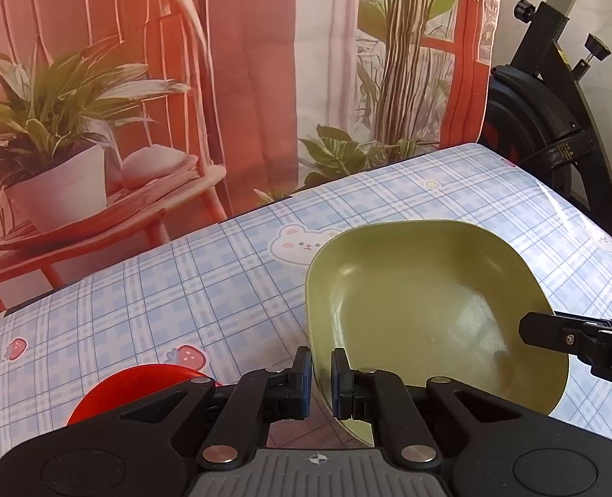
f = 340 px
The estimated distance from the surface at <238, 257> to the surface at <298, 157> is 24.3 cm.
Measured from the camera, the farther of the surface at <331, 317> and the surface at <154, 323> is the surface at <154, 323>.
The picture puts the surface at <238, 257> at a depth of 25.8 cm.
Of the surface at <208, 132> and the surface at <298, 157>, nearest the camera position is the surface at <208, 132>.
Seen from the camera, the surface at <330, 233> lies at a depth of 27.3 cm.
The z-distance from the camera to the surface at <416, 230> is 19.7 cm.
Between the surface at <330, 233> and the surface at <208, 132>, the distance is 20.9 cm.
